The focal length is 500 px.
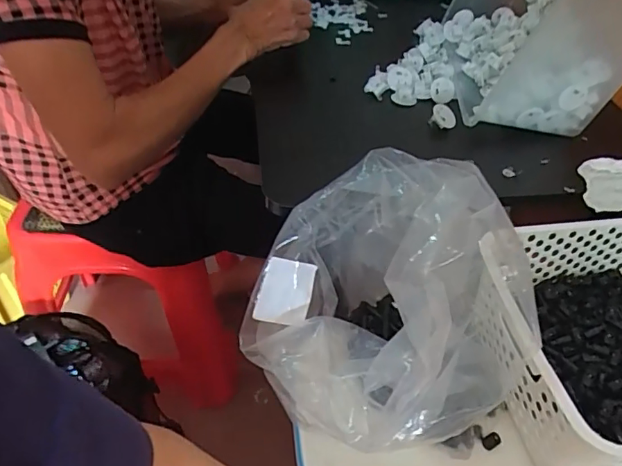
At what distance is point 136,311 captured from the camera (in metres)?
1.397

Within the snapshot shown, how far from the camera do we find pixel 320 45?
34.02 inches

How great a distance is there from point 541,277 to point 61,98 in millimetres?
529

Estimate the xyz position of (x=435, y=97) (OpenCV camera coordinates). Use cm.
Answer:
(17.2, -18.8, 67.2)

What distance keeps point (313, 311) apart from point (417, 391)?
0.160m

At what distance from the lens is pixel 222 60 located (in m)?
0.632

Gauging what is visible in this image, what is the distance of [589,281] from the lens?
1.718ft

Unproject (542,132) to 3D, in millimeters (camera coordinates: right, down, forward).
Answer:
(298, -129, 616)

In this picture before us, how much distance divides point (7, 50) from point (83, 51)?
72 millimetres

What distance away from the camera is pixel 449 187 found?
1.166ft

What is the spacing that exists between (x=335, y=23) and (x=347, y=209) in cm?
54.6

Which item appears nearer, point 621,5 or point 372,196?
point 372,196

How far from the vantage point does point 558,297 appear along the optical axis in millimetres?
500

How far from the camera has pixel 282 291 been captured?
0.462 meters

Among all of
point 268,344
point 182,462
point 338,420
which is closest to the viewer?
point 182,462

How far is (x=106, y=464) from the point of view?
0.892 feet

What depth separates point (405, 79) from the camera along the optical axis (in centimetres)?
67.6

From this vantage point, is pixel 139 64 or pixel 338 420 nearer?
pixel 338 420

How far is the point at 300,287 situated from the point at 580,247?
29.3 centimetres

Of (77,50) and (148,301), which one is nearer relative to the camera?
(77,50)

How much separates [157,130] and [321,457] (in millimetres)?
378

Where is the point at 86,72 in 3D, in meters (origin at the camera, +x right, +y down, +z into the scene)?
(-0.234, -0.169, 0.533)

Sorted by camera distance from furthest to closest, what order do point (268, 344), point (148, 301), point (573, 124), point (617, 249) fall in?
point (148, 301), point (573, 124), point (617, 249), point (268, 344)
